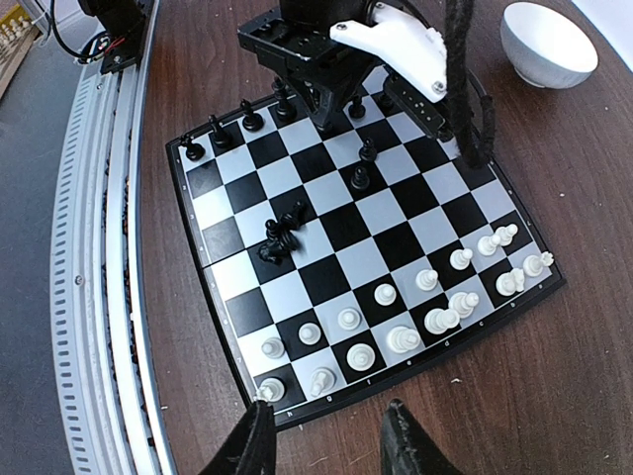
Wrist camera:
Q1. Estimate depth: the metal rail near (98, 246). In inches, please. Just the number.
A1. 11.6

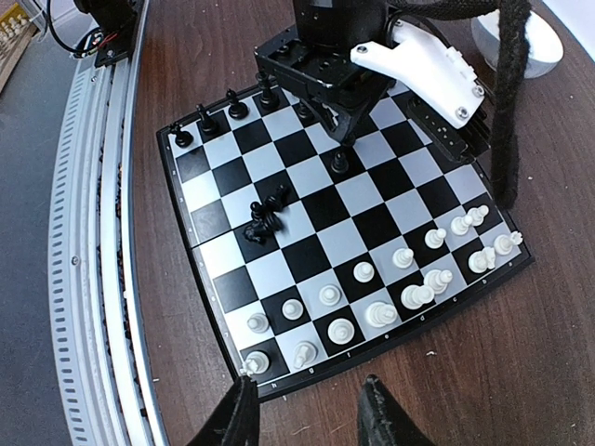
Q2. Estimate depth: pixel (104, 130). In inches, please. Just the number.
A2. 13.4

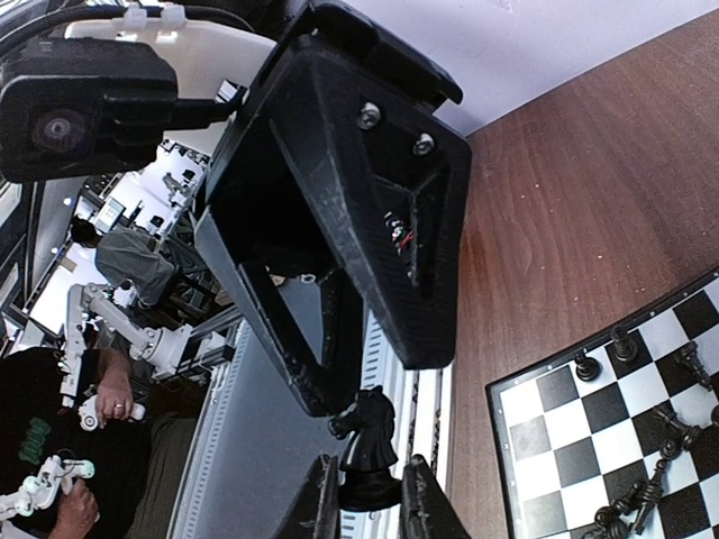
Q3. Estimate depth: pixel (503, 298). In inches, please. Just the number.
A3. 14.7

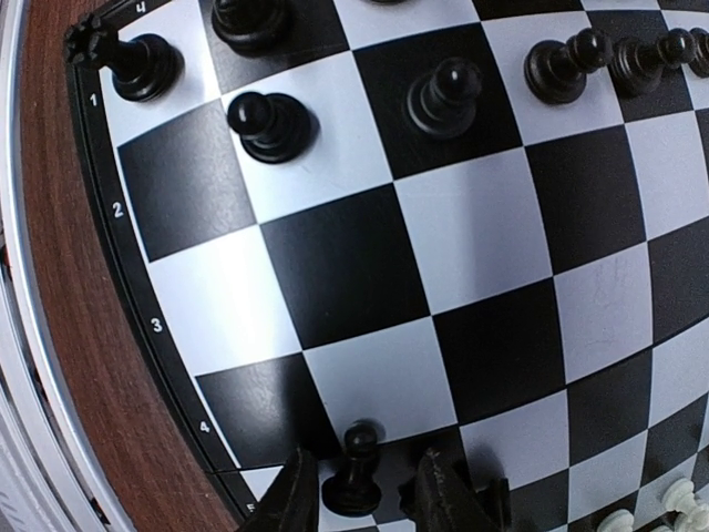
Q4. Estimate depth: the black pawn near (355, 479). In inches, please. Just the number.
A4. 3.5

